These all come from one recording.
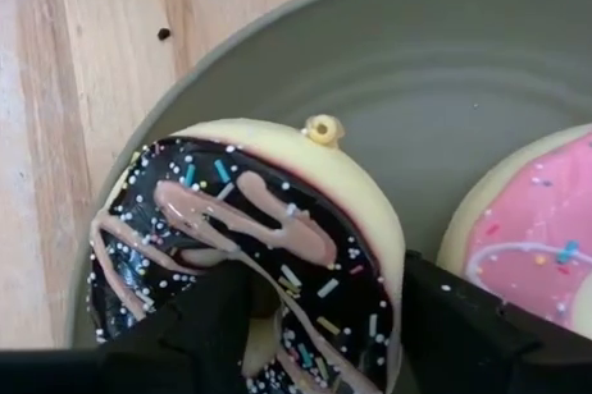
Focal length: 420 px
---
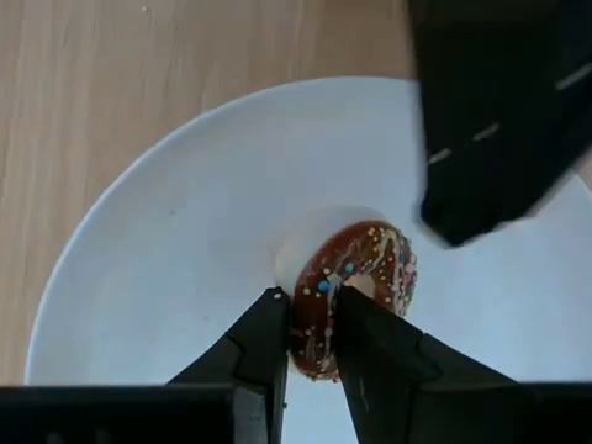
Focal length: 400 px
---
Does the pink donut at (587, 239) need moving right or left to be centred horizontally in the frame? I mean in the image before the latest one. left
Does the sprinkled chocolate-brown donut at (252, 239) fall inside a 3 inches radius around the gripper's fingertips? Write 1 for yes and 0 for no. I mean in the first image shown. 1
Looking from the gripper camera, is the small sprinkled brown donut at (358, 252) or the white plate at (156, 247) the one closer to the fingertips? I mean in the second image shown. small sprinkled brown donut
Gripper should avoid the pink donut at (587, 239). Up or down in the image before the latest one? down
